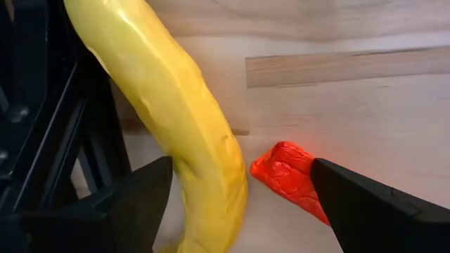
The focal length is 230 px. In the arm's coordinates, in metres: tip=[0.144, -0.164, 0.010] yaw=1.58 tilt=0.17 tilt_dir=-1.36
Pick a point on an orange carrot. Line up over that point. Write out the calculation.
Orange carrot: at (288, 176)
Spot straight below the gripper: (252, 139)
Error right in the picture ≈ 0.021 m
Error up in the picture ≈ -0.013 m
Picture right, in the arm's axes = (cos(yaw), sin(yaw)) = (cos(1.58), sin(1.58)) = (-0.009, 1.000)
Picture up, in the arm's axes = (-sin(yaw), cos(yaw)) = (-1.000, -0.009)
Move = error right · picture right + error up · picture up = 0.021 · (-0.009, 1.000) + (-0.013) · (-1.000, -0.009) = (0.013, 0.021) m
New position = tip + move = (0.144, -0.164) + (0.013, 0.021) = (0.157, -0.143) m
Length of the move = √(0.013² + 0.021²) = 0.025 m
Already lined up (within 0.02 m)? 0.025 ≥ 0.02, so no
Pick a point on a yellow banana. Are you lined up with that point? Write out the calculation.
Yellow banana: at (176, 126)
Spot straight below the gripper: (252, 139)
Error right in the picture ≈ -0.031 m
Error up in the picture ≈ 0.022 m
Picture right, in the arm's axes = (cos(yaw), sin(yaw)) = (cos(1.58), sin(1.58)) = (-0.009, 1.000)
Picture up, in the arm's axes = (-sin(yaw), cos(yaw)) = (-1.000, -0.009)
Move = error right · picture right + error up · picture up = -0.031 · (-0.009, 1.000) + 0.022 · (-1.000, -0.009) = (-0.022, -0.031) m
New position = tip + move = (0.144, -0.164) + (-0.022, -0.031) = (0.122, -0.195) m
Length of the move = √((-0.022)² + (-0.031)²) = 0.038 m
Lined up (within 0.02 m)? 0.038 ≥ 0.02, so no
